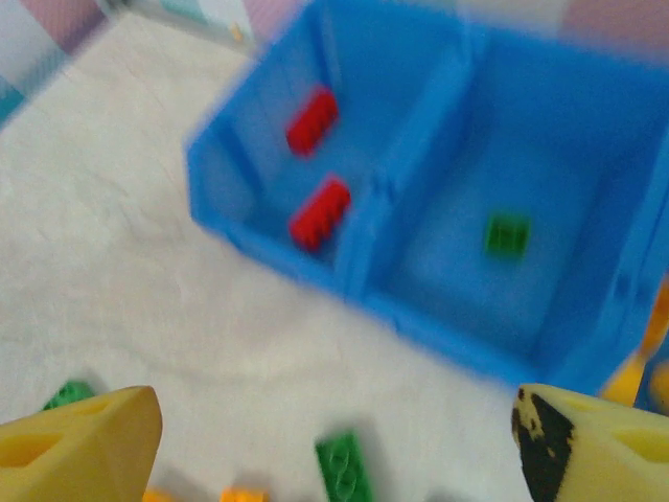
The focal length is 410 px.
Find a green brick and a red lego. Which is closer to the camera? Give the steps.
Green brick: at (338, 452), depth: about 29.3 cm
Red lego: at (312, 224), depth: about 35.7 cm
Comparison: 29.3 < 35.7
Closer to the camera: green brick
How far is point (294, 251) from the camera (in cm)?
38.1
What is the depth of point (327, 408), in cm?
32.6
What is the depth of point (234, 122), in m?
0.33
